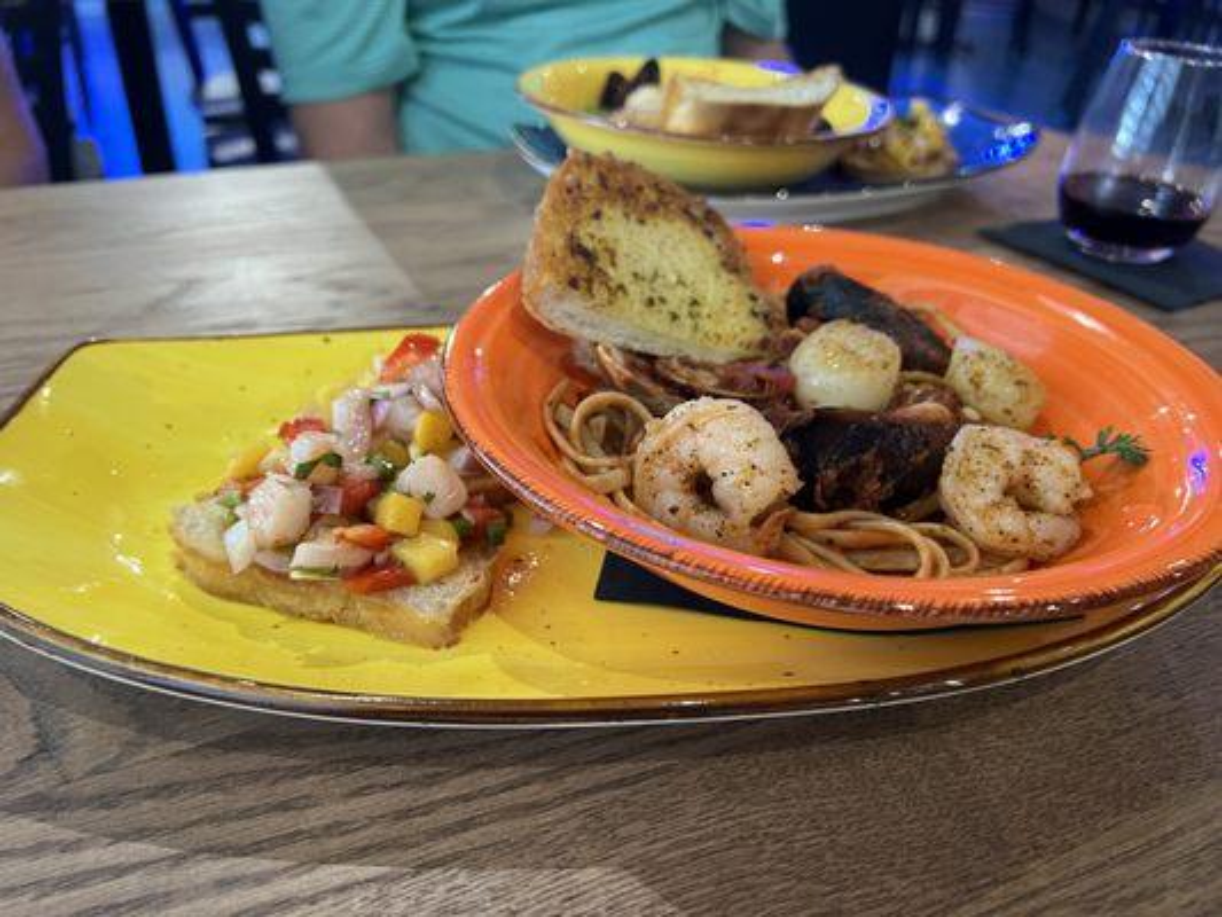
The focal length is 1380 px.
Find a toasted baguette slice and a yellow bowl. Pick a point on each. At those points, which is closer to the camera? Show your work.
Toasted baguette slice: pixel (331, 597), depth ≈ 43.9 cm
Yellow bowl: pixel (698, 154), depth ≈ 69.3 cm
Compare the depths: 43.9 < 69.3
Closer: toasted baguette slice
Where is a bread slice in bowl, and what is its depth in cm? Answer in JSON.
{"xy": [748, 106], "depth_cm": 70.4}
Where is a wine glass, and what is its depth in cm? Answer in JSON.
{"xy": [1145, 152], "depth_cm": 68.1}
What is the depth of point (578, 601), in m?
0.446
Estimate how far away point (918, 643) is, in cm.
42.2
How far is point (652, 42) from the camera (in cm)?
96.5
